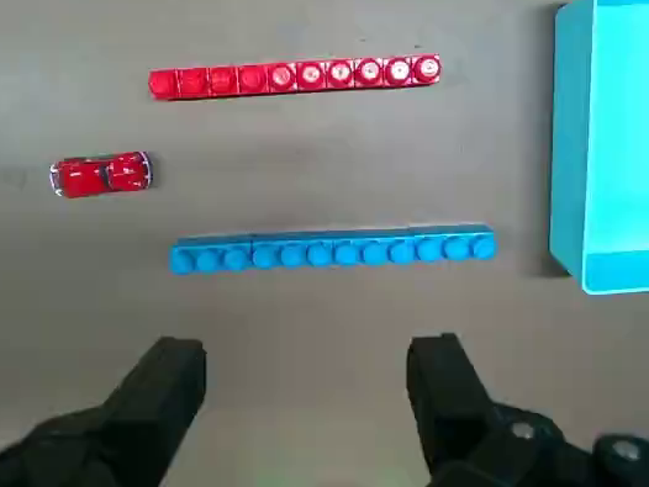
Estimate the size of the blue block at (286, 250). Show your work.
Real size ≈ 37.1 cm
Edges: (170, 256), (494, 242)
Size in the image = √((494 - 170)² + (256 - 242)²) = 324 px
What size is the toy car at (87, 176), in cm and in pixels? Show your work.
Real size ≈ 11.7 cm
Edges: (51, 180), (150, 170)
Size in the image = √((150 - 51)² + (180 - 170)²) = 100 px
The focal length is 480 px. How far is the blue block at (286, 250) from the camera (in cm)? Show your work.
Distance from the camera = focal length × real size / size in the image = 480 × 37.1 / 324 = 55.0 cm
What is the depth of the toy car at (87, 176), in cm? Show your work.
Distance from the camera = focal length × real size / size in the image = 480 × 11.7 / 100 = 56.2 cm
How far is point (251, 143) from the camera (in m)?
0.566
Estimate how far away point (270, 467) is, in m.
0.652
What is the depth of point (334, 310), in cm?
60.9
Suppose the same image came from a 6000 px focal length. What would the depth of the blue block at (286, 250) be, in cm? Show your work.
Distance from the camera = focal length × real size / size in the image = 6000 × 37.1 / 324 = 687.0 cm
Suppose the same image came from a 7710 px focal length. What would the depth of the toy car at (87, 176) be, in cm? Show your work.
Distance from the camera = focal length × real size / size in the image = 7710 × 11.7 / 100 = 902.1 cm
